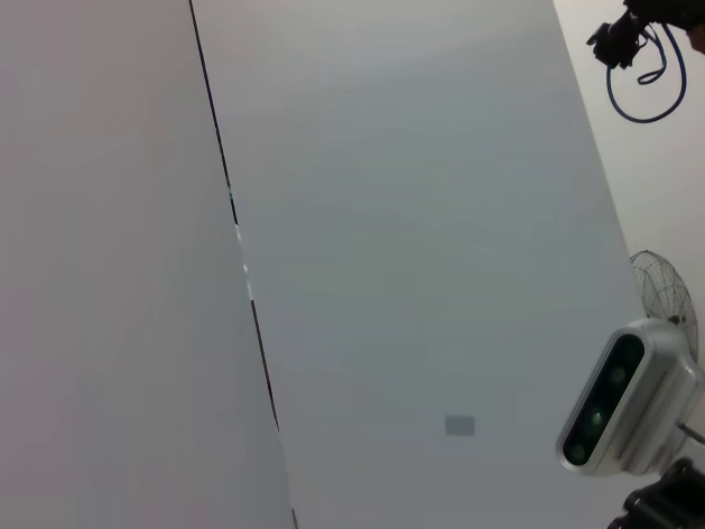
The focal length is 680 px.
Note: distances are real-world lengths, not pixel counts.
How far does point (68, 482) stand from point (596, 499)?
479 mm

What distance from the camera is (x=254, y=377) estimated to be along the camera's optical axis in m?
0.755

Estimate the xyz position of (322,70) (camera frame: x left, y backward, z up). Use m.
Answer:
(0.035, -0.792, 0.225)

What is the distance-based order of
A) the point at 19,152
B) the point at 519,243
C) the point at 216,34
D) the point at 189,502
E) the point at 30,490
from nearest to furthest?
1. the point at 30,490
2. the point at 19,152
3. the point at 189,502
4. the point at 519,243
5. the point at 216,34

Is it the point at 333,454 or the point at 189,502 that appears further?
the point at 333,454

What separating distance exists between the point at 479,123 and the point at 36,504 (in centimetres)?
54.0

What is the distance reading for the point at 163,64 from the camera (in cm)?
74.2

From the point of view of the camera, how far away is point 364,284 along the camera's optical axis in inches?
29.62

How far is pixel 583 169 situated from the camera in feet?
2.283

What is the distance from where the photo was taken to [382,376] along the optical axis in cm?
73.7

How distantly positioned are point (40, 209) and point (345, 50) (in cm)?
41.5

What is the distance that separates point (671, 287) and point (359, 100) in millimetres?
1954

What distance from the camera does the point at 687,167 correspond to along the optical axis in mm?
2393

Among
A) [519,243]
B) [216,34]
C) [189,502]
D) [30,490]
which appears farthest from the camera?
[216,34]

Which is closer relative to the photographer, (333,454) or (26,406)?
(26,406)

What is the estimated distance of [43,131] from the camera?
0.521 meters

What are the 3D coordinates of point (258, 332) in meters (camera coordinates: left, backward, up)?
(0.109, -0.787, -0.078)

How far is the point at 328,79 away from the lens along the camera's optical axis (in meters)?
0.788

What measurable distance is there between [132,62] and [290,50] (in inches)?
7.87

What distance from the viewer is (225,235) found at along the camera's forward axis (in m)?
0.774

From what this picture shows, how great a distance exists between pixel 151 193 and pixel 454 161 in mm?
315

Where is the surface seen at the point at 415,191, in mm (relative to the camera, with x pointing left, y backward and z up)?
(-68, -745, 80)

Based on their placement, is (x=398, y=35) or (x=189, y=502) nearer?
(x=189, y=502)
